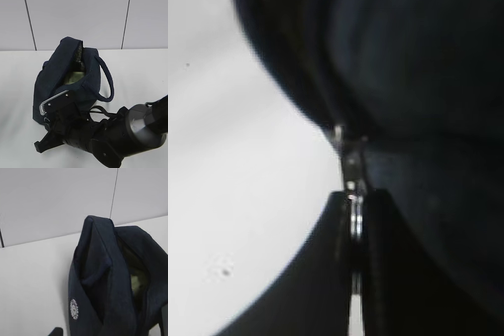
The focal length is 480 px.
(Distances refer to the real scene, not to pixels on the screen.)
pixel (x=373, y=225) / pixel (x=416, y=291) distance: 23 mm
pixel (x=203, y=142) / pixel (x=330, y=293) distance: 127 mm
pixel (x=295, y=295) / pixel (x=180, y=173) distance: 123 mm
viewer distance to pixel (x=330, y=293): 78 mm
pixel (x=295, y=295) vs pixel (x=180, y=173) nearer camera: pixel (x=295, y=295)
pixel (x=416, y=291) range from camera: 78 mm
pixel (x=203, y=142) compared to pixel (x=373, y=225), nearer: pixel (x=373, y=225)
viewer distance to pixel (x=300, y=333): 68 mm
